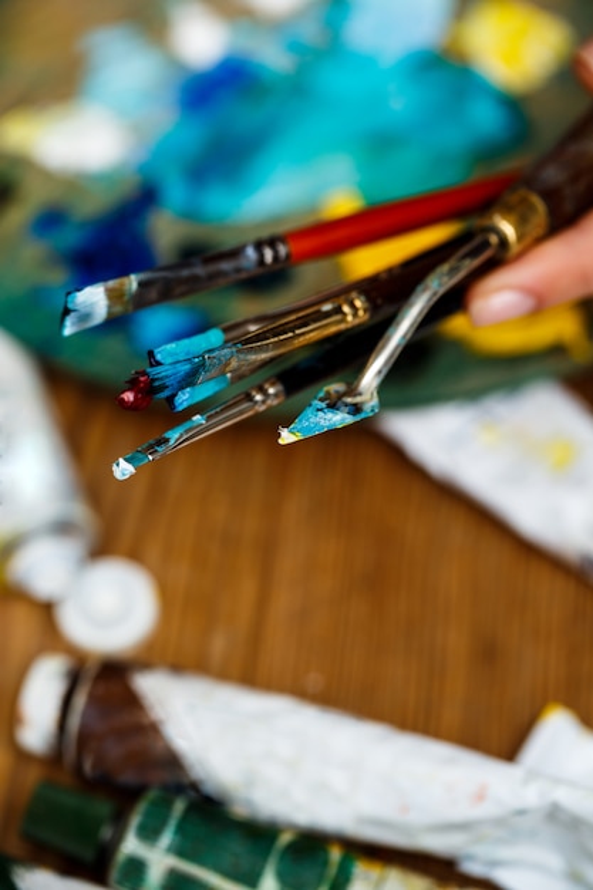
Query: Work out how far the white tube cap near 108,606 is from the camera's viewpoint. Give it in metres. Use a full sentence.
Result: From the lens, the white tube cap near 108,606 is about 0.416m away.
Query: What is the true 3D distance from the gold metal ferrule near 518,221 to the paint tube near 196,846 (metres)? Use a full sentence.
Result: Measured point to point, the gold metal ferrule near 518,221 and the paint tube near 196,846 are 0.165m apart.
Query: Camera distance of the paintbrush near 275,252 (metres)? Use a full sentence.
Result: Looking through the camera, the paintbrush near 275,252 is about 0.367m away.
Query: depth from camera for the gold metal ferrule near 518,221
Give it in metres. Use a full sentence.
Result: In camera coordinates, the gold metal ferrule near 518,221 has a depth of 0.368m.
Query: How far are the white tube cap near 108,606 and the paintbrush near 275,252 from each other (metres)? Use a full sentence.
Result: Between the white tube cap near 108,606 and the paintbrush near 275,252, the distance is 0.111m.
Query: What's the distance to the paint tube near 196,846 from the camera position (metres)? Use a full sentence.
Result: The distance between the lens and the paint tube near 196,846 is 0.362m.
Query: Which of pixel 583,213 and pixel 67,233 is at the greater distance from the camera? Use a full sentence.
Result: In terms of distance to the camera, between pixel 583,213 and pixel 67,233 the larger belongs to pixel 67,233.
